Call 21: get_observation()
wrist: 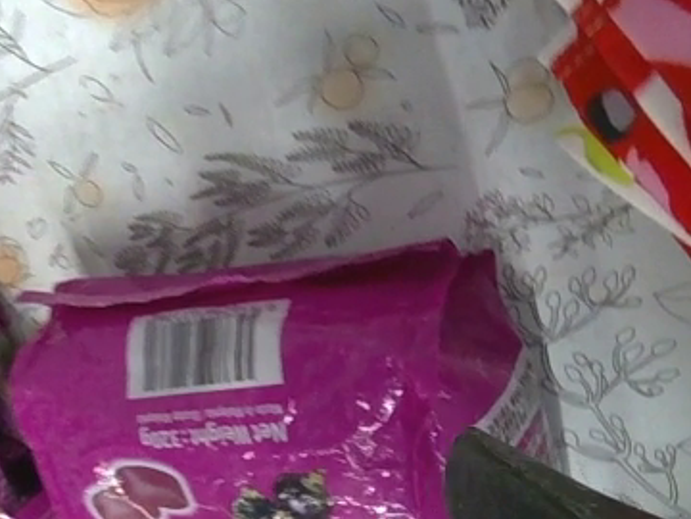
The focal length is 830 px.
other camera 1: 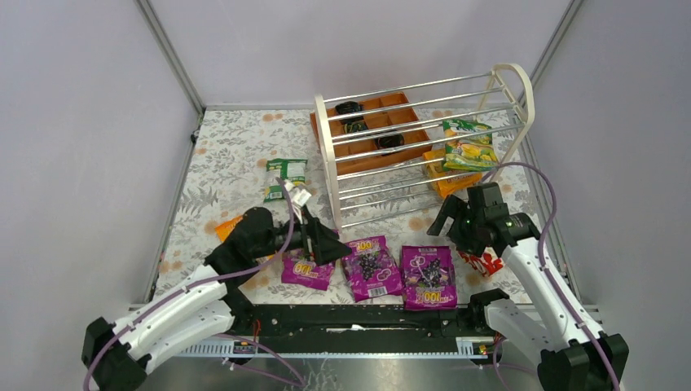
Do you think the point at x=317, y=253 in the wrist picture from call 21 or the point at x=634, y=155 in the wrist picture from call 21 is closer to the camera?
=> point at x=634, y=155 in the wrist picture from call 21
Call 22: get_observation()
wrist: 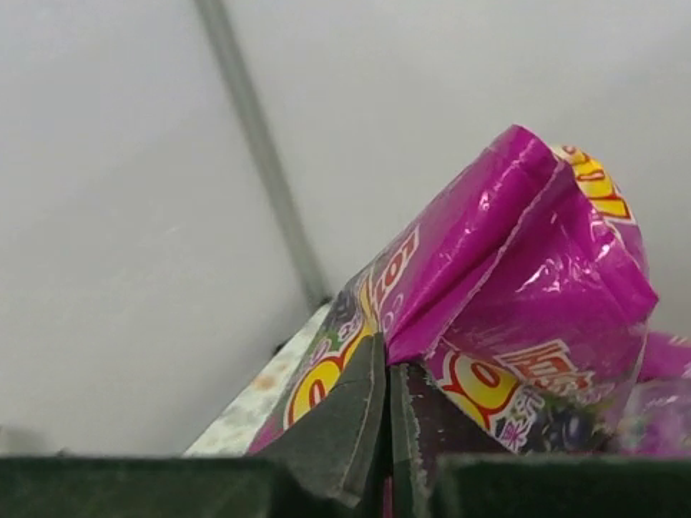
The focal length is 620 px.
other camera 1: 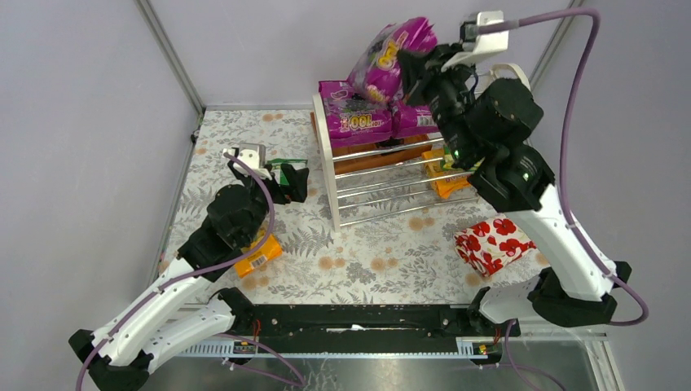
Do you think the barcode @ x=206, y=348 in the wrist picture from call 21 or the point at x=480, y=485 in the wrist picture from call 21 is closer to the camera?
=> point at x=480, y=485 in the wrist picture from call 21
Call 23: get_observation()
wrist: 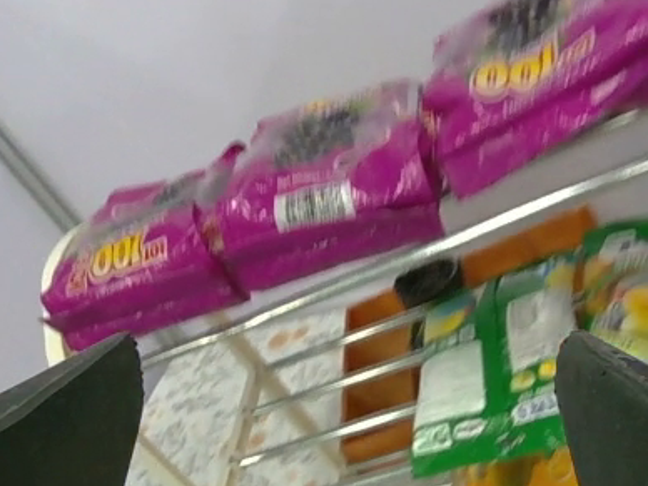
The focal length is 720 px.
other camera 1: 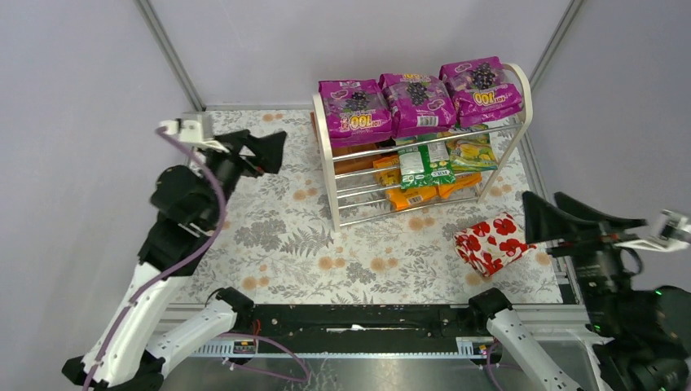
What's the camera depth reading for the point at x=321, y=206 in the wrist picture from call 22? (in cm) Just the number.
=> 101.0
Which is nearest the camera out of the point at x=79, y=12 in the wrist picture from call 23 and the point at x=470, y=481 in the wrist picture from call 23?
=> point at x=470, y=481 in the wrist picture from call 23
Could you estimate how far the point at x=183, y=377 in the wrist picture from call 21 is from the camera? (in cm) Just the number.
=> 20.2
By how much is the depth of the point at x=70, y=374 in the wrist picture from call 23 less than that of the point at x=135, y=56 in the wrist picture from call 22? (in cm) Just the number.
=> 68.3
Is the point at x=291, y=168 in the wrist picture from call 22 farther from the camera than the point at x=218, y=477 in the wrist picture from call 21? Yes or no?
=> Yes.
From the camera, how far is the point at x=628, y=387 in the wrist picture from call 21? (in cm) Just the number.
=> 24.0
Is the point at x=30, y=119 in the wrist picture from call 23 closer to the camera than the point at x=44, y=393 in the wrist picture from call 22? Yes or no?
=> No.
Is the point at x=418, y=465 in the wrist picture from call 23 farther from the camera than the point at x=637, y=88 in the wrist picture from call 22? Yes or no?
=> No.
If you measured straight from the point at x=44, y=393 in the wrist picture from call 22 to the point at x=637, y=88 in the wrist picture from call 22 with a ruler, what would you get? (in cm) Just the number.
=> 76.6
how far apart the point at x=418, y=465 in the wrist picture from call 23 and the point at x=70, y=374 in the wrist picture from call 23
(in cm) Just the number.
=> 41.1
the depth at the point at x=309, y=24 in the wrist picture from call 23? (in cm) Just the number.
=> 85.1
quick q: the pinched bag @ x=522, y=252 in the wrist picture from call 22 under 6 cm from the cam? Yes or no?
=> No.
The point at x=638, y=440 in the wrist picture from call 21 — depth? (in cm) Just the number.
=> 24.5
